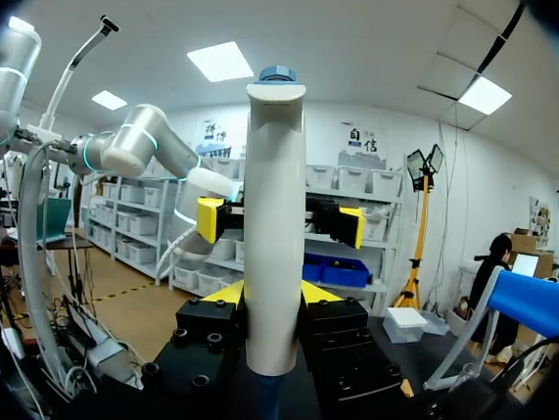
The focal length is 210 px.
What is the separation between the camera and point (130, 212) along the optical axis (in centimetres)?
253.5

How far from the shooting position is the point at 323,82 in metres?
2.023

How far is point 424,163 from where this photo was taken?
4.701ft

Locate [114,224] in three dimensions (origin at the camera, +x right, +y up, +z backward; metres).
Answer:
(-2.547, -0.239, -2.436)

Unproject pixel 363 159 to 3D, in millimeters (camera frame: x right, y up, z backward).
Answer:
(1001, 599, -2260)

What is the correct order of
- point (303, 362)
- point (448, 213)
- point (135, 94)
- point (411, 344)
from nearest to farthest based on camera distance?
point (303, 362) → point (411, 344) → point (448, 213) → point (135, 94)

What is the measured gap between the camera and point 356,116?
7.561ft

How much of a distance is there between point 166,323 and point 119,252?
6.068 feet

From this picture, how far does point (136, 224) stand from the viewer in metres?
2.342

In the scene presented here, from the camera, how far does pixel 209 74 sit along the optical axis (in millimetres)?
1968

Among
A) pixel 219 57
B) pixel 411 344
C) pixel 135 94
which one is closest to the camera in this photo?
pixel 411 344

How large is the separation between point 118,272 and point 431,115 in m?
4.698

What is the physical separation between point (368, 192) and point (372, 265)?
2.931ft

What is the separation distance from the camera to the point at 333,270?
1675mm

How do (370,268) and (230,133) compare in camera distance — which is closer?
(370,268)

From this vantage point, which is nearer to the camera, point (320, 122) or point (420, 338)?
point (420, 338)

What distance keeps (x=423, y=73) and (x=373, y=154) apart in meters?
1.173

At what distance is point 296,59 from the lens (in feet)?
5.544

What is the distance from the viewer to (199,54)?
1582 mm

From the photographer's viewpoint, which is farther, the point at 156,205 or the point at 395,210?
the point at 156,205

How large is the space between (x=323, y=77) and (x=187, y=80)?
1730 mm

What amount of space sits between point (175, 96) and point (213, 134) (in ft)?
3.051

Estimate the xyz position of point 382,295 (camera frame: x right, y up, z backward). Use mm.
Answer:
(1087, -898, -1855)
